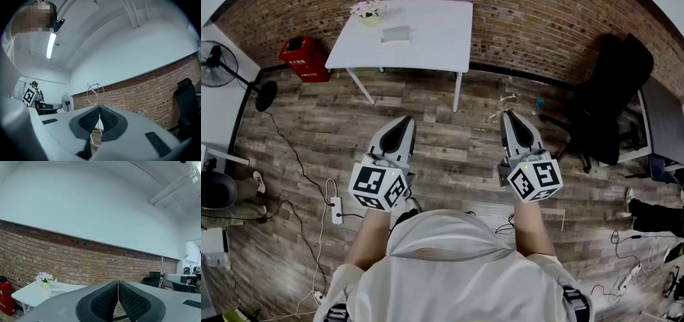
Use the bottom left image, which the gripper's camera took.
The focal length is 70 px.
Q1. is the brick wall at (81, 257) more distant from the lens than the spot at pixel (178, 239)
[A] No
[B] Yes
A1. [A]

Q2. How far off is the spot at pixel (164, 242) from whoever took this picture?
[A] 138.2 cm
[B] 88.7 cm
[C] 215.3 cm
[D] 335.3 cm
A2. [A]

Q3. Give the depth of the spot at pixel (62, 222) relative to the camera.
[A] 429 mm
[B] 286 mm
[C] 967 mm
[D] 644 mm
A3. [C]

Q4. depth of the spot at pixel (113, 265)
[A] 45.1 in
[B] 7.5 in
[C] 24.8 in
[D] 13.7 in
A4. [A]

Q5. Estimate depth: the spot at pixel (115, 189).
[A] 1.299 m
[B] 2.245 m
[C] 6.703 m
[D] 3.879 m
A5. [A]

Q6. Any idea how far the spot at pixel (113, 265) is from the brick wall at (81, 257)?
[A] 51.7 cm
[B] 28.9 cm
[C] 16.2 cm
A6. [A]

